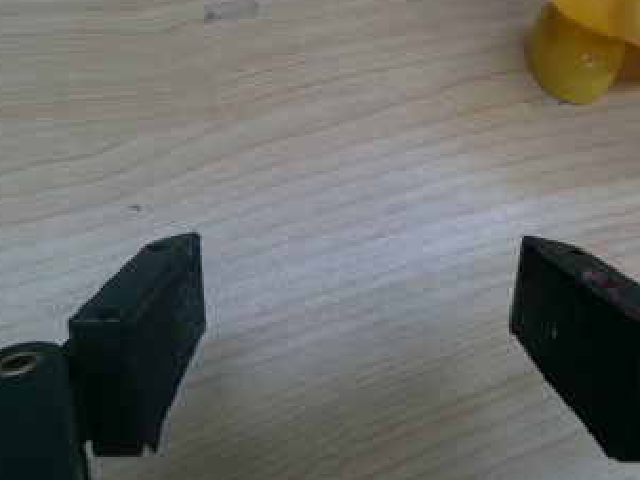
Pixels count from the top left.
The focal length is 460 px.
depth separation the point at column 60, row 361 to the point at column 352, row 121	9.2cm
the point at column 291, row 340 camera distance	11.8cm
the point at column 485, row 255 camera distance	13.6cm
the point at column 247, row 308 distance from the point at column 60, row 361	6.0cm
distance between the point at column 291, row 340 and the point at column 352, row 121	7.8cm
